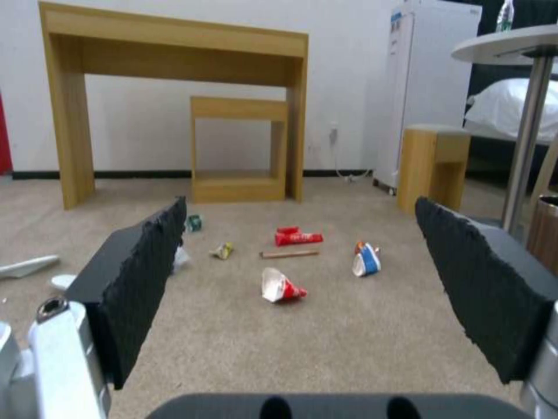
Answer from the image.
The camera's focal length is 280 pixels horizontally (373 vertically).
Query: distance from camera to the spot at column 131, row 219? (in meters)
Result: About 1.45 metres
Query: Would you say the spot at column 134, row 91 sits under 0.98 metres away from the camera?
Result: No
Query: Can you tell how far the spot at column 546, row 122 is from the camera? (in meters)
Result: About 2.13 metres
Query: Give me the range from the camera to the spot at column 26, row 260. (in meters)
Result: About 1.05 metres
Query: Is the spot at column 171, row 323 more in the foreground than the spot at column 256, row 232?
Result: Yes
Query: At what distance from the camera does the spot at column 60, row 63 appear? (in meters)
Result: About 1.45 metres
